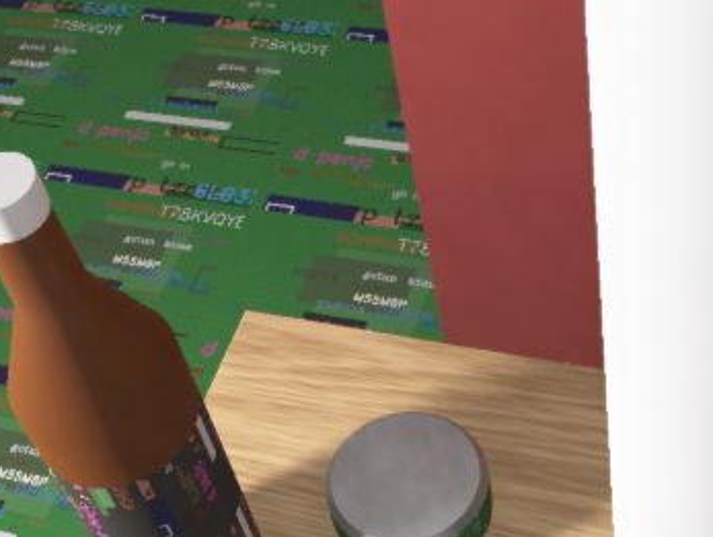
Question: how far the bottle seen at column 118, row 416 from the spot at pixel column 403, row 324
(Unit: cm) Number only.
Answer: 104.9

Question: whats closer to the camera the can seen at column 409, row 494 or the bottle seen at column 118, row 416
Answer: bottle

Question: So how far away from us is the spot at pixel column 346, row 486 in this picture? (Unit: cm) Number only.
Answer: 70.7

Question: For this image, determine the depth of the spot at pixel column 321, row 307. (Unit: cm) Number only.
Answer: 163.5

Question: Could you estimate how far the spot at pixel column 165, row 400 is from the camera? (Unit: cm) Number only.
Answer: 57.4

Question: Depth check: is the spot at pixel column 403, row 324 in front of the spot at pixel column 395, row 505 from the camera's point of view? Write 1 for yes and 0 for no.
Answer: 0

